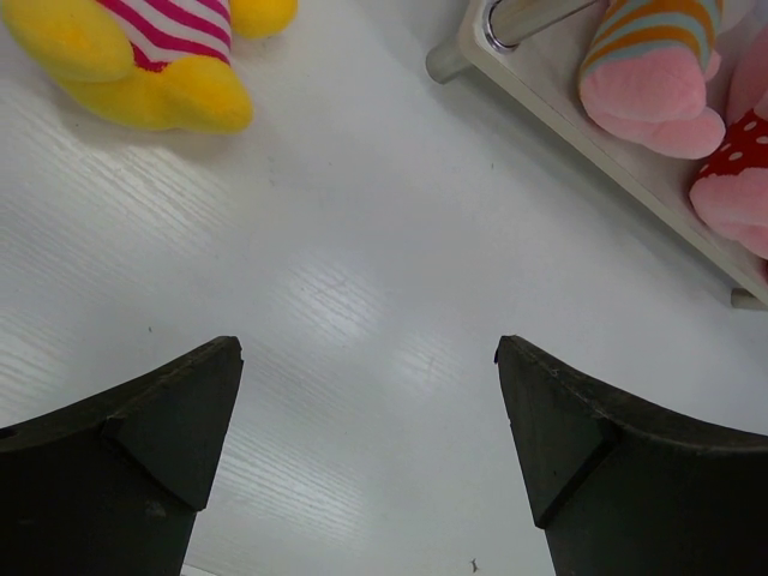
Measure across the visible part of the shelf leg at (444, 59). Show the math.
Physical size ≈ 2.3 cm
Endpoints: (437, 47), (455, 77)
Size in pixels = √((455 − 437)² + (77 − 47)²) = 35 px
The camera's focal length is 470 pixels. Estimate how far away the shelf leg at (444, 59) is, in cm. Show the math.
Depth = focal length × physical size ÷ size in pixels = 470 × 2.3 ÷ 35 = 30.9 cm
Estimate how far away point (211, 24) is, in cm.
21.0
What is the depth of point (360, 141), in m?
0.305
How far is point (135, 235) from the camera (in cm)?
24.9
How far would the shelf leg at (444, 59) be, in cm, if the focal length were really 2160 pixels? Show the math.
Depth = focal length × physical size ÷ size in pixels = 2160 × 2.3 ÷ 35 = 141.9 cm
